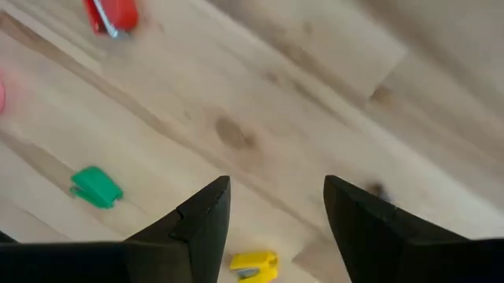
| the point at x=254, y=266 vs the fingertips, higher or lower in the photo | Lower. |
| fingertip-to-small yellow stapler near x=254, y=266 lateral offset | 1.3 centimeters to the left. |
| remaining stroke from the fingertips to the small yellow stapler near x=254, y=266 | 6.2 centimeters. |
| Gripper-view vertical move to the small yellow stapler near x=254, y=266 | Down. |
